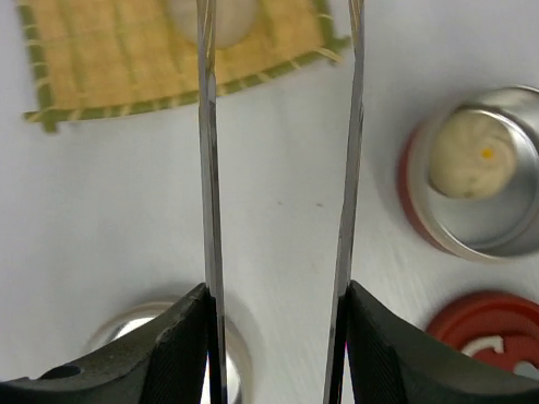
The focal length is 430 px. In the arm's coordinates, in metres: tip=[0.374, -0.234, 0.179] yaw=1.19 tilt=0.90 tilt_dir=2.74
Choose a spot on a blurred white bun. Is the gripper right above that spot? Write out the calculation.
Blurred white bun: at (235, 11)
Where the gripper would land: (271, 266)
Offset right in the image ≈ -0.023 m
Offset up in the image ≈ 0.167 m
Image right, in the arm's axes = (cos(yaw), sin(yaw)) = (cos(1.19), sin(1.19)) = (0.372, 0.928)
Image up, in the arm's axes = (-sin(yaw), cos(yaw)) = (-0.928, 0.372)
Move = offset right · image right + offset up · image up = -0.023 · (0.372, 0.928) + 0.167 · (-0.928, 0.372) = (-0.164, 0.041) m
Goal = tip + move = (0.374, -0.234) + (-0.164, 0.041) = (0.210, -0.193) m
Length of the move = √((-0.164)² + 0.041²) = 0.169 m
Lined up (within 0.02 m)? 0.169 ≥ 0.02, so no
